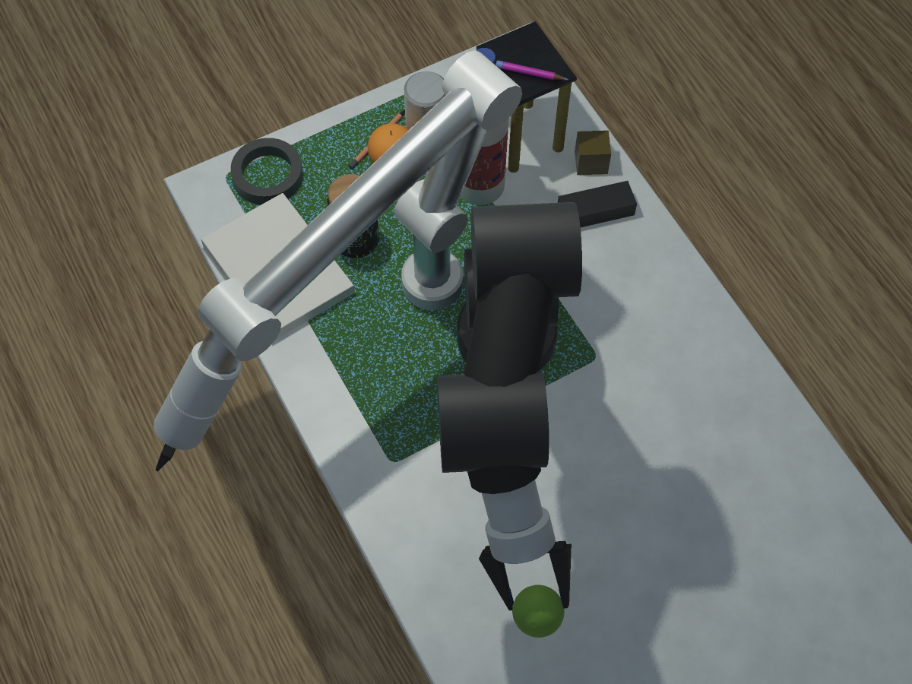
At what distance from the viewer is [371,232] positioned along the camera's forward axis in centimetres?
198.6

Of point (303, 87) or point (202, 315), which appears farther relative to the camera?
point (303, 87)

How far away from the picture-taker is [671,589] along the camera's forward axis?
179.9 cm

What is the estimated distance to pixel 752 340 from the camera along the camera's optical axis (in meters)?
1.972

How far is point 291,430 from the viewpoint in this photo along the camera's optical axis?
2.794 m

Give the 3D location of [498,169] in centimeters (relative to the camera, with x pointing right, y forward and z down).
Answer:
(6.3, 201.2, -25.4)

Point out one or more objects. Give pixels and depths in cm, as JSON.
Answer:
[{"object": "pen", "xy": [528, 71], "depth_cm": 196.0}]

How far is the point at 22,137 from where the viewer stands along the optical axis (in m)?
3.132

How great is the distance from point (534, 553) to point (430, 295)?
1.701ft

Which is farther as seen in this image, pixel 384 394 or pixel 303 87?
pixel 303 87

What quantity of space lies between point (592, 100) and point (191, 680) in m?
1.575

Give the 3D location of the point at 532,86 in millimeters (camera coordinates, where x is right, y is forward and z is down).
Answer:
(109, 1959, -366)

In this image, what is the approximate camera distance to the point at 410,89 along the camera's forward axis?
2027 mm

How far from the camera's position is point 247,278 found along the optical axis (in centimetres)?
199.0

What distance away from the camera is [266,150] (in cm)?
210.7

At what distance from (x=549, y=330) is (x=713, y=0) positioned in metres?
1.685

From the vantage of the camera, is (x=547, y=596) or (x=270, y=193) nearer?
(x=547, y=596)

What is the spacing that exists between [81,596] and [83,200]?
915mm
